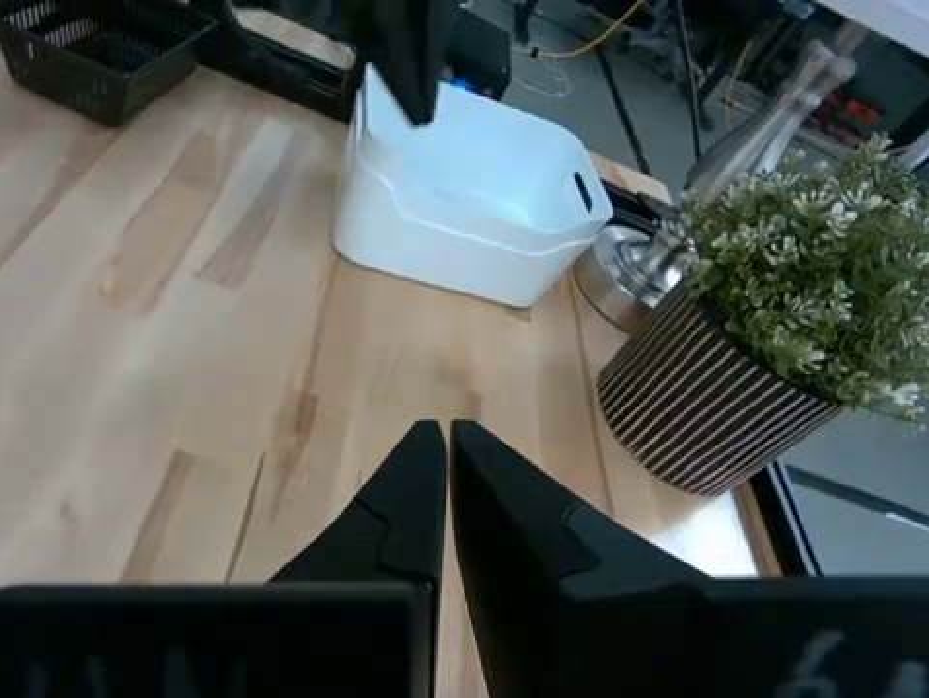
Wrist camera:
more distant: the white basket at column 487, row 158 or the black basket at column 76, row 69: white basket
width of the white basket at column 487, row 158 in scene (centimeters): 18.9
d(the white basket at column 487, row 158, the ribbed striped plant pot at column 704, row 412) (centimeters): 28.1
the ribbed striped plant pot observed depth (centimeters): 40.5
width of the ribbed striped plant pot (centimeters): 11.8
